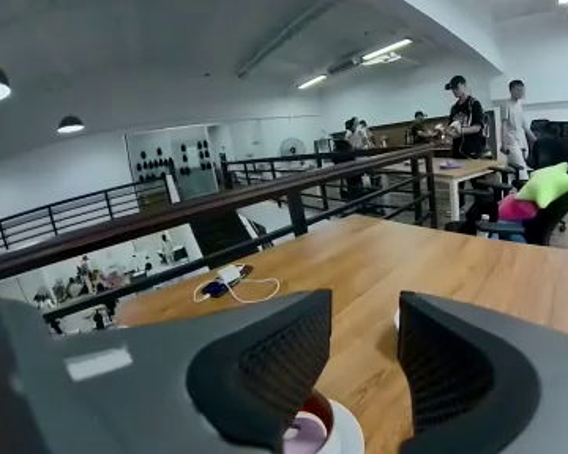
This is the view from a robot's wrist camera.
What distance separates point (x=494, y=199) from the camera, in metres? Leave out the unit.
=> 1.14
What distance separates point (x=198, y=51) from the camera, in metres? Leave out the unit.
=> 4.56
What distance separates point (x=354, y=26) from the camera, in metres? Leave out the unit.
=> 3.54
